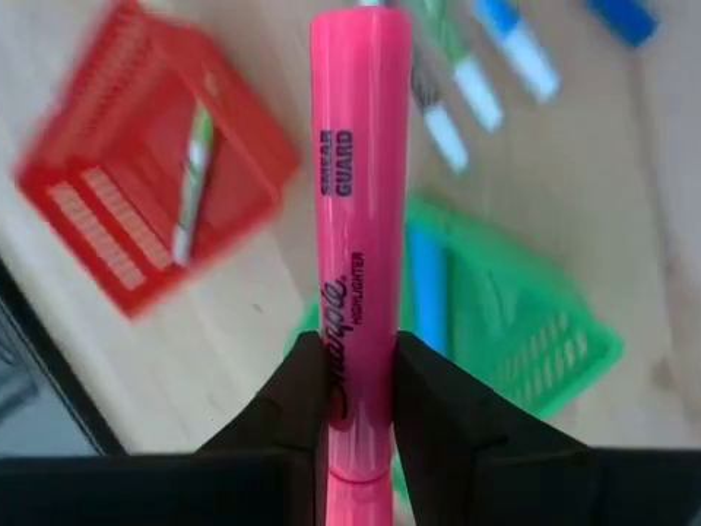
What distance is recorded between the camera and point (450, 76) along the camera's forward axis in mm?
214

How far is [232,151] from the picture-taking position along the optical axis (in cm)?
27.0

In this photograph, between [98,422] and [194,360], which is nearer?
[194,360]

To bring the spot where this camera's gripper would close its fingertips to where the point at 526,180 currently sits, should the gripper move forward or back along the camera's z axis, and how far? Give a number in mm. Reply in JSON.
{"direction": "forward", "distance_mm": 115}

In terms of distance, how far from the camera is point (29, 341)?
1.444 ft

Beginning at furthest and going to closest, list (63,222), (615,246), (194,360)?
(194,360)
(63,222)
(615,246)

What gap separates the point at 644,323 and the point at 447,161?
124mm

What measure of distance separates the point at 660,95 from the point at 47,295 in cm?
47.7

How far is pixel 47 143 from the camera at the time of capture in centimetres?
25.7

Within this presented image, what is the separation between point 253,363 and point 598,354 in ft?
0.80

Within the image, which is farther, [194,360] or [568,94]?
[194,360]

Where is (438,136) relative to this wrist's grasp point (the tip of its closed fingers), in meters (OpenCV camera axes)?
(0.041, -0.080, 0.119)

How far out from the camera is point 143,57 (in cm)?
24.7

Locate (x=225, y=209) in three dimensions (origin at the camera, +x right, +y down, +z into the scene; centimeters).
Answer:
(-7.9, -3.4, 29.3)

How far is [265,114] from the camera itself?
251 mm

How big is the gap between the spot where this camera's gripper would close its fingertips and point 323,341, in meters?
0.02

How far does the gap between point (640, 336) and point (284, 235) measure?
197 millimetres

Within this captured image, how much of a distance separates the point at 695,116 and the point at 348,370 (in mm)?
184

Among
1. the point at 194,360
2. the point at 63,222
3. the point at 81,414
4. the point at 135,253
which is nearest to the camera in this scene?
the point at 63,222

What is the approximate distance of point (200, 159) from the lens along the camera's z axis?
0.28m

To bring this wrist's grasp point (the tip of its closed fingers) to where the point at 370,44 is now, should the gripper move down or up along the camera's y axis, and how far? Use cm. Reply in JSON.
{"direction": "up", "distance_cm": 5.3}

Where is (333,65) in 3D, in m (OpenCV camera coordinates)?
(-0.003, -0.031, 0.074)

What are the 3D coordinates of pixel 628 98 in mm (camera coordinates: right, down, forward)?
(109, -65, 196)

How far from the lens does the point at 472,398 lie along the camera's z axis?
0.241 feet

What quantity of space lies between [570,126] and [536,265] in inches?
2.64

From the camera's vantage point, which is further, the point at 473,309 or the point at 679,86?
the point at 473,309

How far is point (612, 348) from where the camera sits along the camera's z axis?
194mm
